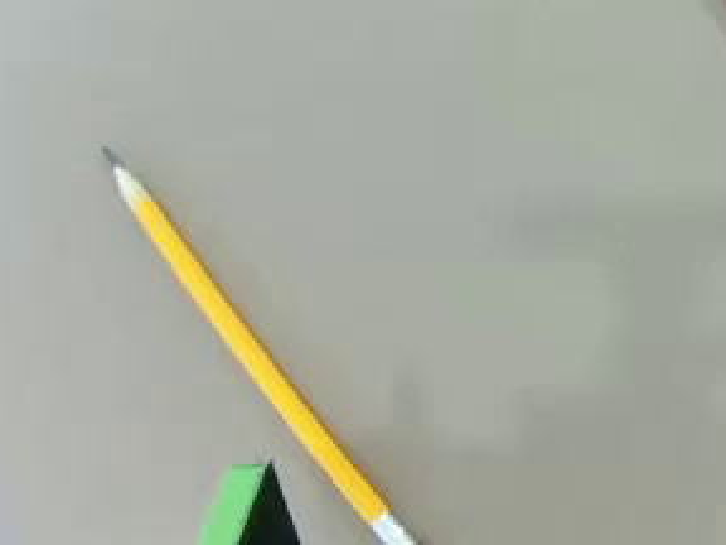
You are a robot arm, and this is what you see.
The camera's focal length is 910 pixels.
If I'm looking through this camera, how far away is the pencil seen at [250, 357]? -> Approx. 26.9cm.
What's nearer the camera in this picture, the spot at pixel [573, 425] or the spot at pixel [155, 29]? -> The spot at pixel [573, 425].
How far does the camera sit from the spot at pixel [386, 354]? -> Approx. 26.2cm.
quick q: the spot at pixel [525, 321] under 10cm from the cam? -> Nope.
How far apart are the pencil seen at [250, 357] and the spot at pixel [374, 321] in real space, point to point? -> Approx. 3.8cm.
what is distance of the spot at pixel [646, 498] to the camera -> Approx. 23.7cm.
